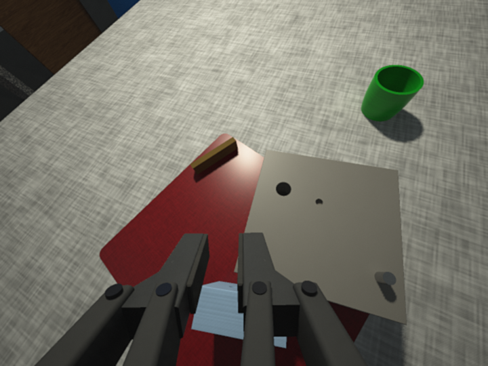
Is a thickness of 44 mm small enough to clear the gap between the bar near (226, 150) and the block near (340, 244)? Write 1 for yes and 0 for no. 1
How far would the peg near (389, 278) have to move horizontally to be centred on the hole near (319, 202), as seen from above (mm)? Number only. 81
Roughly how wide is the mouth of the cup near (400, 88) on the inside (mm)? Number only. 55
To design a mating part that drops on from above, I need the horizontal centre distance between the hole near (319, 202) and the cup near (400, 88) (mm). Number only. 237
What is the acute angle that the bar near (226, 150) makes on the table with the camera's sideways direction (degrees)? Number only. 35
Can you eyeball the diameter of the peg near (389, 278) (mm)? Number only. 10
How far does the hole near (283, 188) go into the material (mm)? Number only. 27
